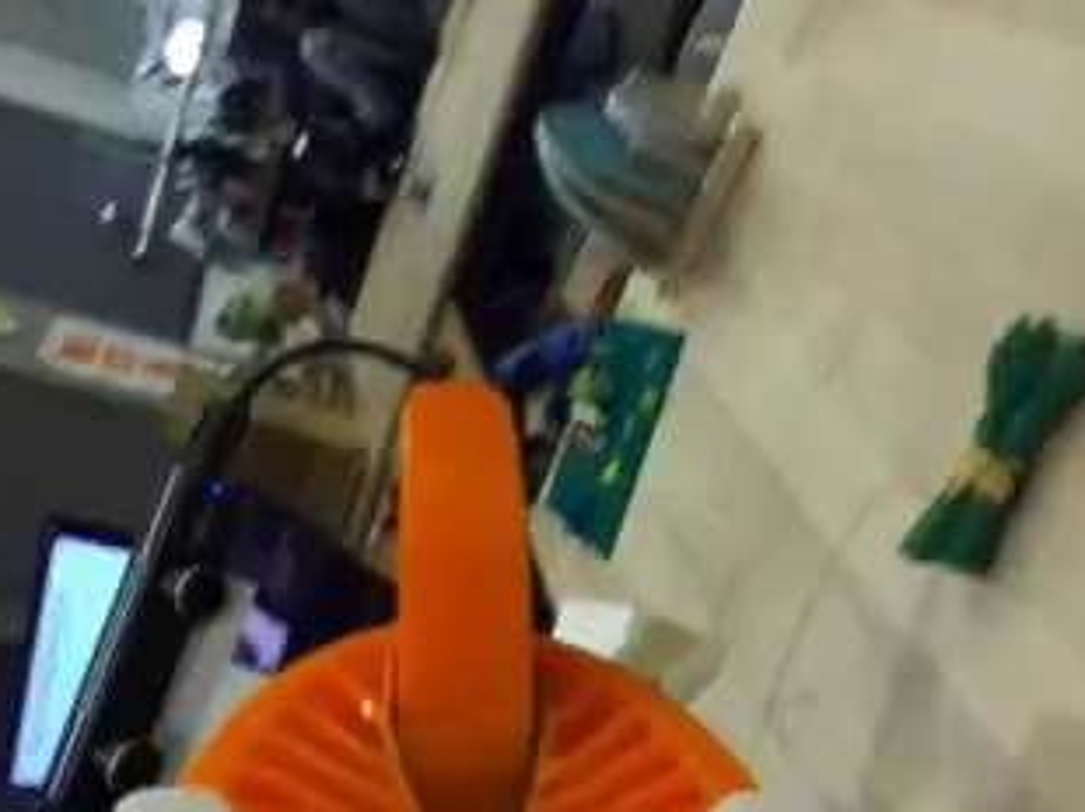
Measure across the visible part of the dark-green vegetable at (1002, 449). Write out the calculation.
True size: about 9.3 cm
Opposite edges: (945, 565), (1063, 330)
Size in pixels = sqrt((1063 - 945)^2 + (565 - 330)^2) = 263 px
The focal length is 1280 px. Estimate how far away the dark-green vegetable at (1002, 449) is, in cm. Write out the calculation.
Depth = focal length * true size / size in pixels = 1280 * 9.3 / 263 = 45.3 cm
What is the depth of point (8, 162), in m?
4.425
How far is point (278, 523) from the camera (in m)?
1.238
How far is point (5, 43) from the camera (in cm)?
475.3
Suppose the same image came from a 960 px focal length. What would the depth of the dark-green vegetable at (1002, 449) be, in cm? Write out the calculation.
Depth = focal length * true size / size in pixels = 960 * 9.3 / 263 = 33.9 cm
